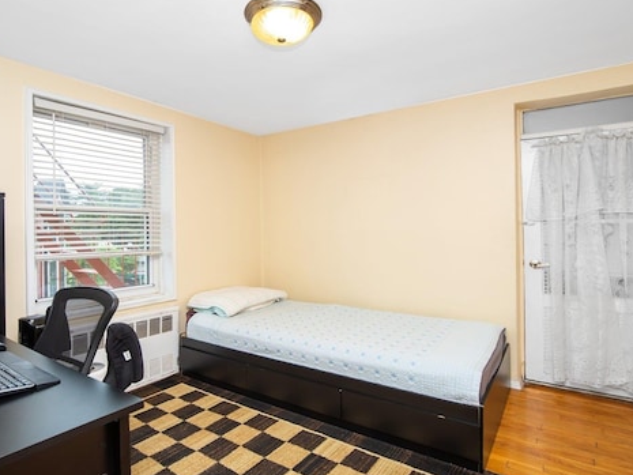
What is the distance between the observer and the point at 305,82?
2.88 metres

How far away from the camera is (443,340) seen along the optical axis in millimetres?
2699

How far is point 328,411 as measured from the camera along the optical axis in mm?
2579

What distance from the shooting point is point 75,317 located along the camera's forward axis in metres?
1.93

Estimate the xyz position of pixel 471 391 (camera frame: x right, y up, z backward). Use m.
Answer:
(0.81, -0.82, -2.16)

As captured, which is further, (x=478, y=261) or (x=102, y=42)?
(x=478, y=261)

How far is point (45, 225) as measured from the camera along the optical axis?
2.51 metres

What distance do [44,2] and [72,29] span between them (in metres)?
0.25

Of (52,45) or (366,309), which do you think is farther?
(366,309)

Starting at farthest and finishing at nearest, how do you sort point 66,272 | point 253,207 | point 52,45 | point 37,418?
point 253,207, point 66,272, point 52,45, point 37,418

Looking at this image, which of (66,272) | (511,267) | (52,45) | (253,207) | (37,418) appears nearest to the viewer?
(37,418)

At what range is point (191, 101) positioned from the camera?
3154 millimetres

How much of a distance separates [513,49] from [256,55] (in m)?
1.61

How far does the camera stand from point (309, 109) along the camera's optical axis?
352cm

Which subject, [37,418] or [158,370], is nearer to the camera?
[37,418]

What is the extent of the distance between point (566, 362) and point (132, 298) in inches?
138

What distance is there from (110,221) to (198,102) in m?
1.25

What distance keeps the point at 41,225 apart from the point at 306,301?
259 centimetres

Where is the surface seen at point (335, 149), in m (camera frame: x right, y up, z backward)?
(0.17, 0.91, -3.97)

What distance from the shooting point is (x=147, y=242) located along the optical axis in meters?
3.28

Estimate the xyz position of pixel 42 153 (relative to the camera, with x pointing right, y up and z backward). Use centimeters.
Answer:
(-194, 60, -248)

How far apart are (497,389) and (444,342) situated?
1.32 ft

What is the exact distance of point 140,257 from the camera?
3.28 meters
